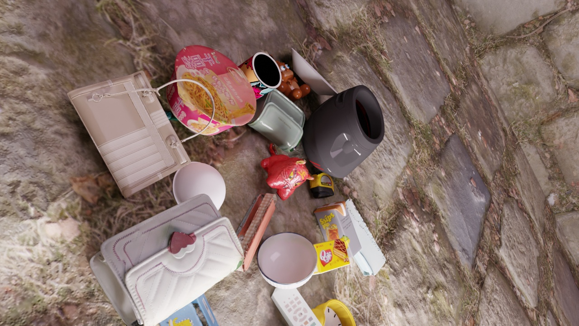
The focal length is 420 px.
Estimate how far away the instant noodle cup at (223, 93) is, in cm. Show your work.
Edges: (166, 95), (255, 96)
True size ≈ 17.1 cm
Apparent size = √((255 − 166)² + (96 − 95)²) = 89 px
Depth = focal length × true size / apparent size = 420 × 17.1 / 89 = 80.7 cm
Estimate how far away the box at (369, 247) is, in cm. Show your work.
Edges: (345, 201), (382, 266)
True size ≈ 19.0 cm
Apparent size = √((382 − 345)² + (266 − 201)²) = 75 px
Depth = focal length × true size / apparent size = 420 × 19.0 / 75 = 106.4 cm
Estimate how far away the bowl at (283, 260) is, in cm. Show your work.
Edges: (257, 260), (317, 260)
True size ≈ 12.0 cm
Apparent size = 317 − 257 = 60 px
Depth = focal length × true size / apparent size = 420 × 12.0 / 60 = 84.0 cm
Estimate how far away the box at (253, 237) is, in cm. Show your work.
Edges: (272, 193), (238, 270)
True size ≈ 16.8 cm
Apparent size = √((272 − 238)² + (270 − 193)²) = 84 px
Depth = focal length × true size / apparent size = 420 × 16.8 / 84 = 84.0 cm
